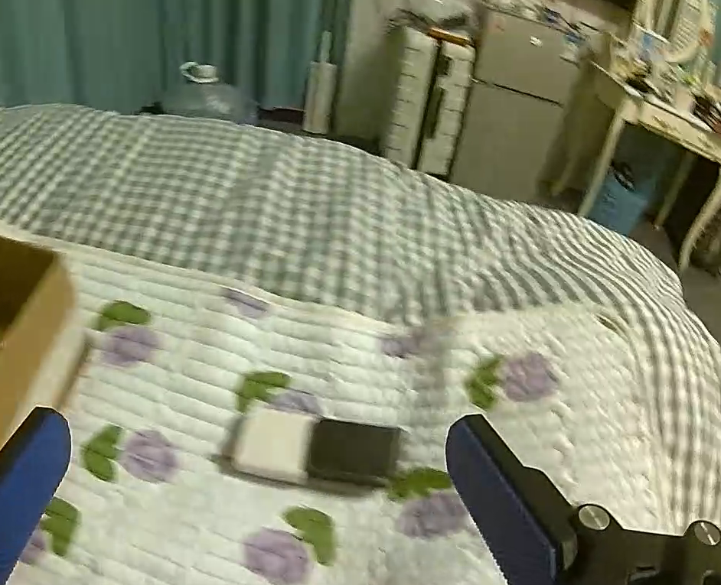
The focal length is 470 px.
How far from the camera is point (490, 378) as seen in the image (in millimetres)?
362

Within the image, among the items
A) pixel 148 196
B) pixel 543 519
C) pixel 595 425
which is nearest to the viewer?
pixel 543 519

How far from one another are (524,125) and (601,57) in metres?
0.565

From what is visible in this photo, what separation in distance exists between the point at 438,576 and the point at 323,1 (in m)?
2.258

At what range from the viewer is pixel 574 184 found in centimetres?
212.7

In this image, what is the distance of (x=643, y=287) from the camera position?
491 mm

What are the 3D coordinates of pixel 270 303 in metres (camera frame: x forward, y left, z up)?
(0.399, 0.077, -0.009)

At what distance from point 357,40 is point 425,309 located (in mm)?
1938

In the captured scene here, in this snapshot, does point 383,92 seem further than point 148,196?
Yes

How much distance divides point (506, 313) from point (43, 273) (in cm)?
36.9

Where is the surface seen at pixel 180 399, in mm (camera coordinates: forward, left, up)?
(343, 138, -85)

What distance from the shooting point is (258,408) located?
35.7cm

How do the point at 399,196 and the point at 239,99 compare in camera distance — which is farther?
the point at 239,99

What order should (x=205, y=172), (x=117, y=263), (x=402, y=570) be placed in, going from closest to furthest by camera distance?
1. (x=402, y=570)
2. (x=117, y=263)
3. (x=205, y=172)

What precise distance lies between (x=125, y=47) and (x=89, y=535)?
2.037 meters

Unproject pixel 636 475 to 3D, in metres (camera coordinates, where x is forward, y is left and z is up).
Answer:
(0.276, -0.203, -0.126)

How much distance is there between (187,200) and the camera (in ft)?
1.523

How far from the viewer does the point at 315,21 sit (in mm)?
1961

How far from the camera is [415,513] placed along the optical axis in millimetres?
314

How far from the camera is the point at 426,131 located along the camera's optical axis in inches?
71.45

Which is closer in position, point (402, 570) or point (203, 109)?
point (402, 570)

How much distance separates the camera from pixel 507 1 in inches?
62.82

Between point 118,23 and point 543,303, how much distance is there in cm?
196.5
